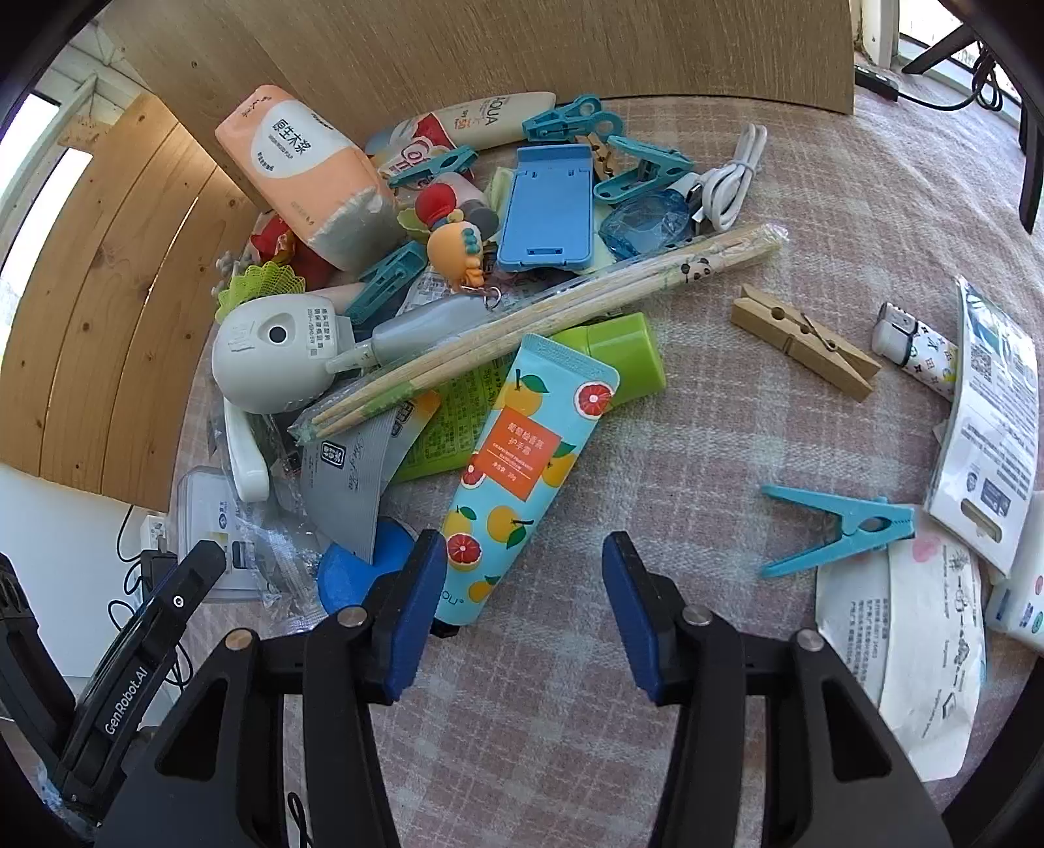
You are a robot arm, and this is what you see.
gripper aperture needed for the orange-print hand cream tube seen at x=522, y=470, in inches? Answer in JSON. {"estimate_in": 1.2}
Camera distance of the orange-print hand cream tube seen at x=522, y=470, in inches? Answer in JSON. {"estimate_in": 4.9}
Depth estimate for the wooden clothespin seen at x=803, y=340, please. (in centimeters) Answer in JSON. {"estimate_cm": 10.8}
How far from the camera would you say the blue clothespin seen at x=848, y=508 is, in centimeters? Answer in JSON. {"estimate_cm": 8.9}
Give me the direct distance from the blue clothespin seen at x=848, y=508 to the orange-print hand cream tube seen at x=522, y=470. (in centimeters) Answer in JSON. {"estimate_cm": 10.4}
